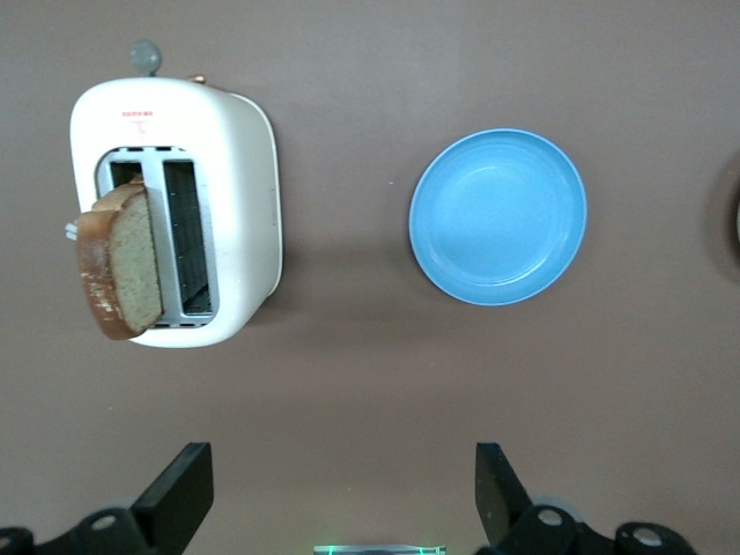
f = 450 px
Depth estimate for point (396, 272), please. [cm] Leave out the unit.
53.8
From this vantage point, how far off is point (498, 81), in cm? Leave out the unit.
47.9
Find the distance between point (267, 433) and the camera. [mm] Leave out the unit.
598
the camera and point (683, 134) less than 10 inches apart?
No.
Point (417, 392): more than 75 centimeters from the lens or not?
No.
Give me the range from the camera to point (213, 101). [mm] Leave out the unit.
345
